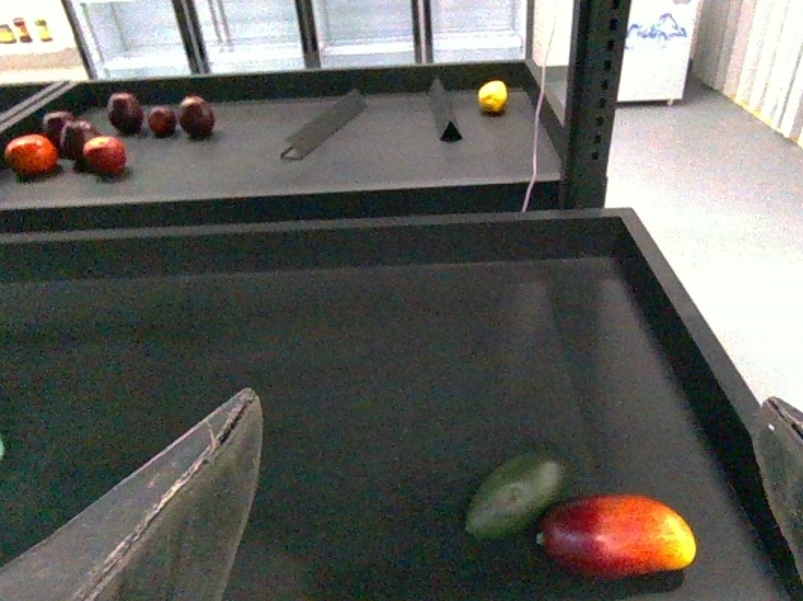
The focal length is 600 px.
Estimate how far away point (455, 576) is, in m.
0.485
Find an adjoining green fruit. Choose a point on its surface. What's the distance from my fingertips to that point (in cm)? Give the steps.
Where the fingertips would meet: pixel (505, 416), depth ~ 10.0 cm
Adjoining green fruit: pixel (515, 493), depth ~ 50.0 cm
Forward = object depth - fingertip depth = 50.0 - 10.0 = 40.0 cm
Right of the fingertips ~ 4.0 cm
Down from the fingertips ~ 15.4 cm
Straight-line distance = sqrt(forward**2 + right**2 + down**2) = sqrt(40.0**2 + 4.0**2 + 15.4**2) = 43.0 cm
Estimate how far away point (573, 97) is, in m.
0.819
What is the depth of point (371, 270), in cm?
87.4
